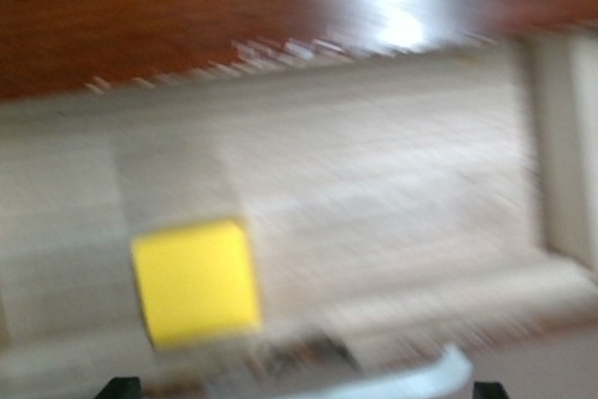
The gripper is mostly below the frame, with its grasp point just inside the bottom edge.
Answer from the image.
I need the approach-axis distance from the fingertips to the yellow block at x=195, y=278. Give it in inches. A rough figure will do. 4 in
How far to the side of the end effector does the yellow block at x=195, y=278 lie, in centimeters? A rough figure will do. 6 cm left
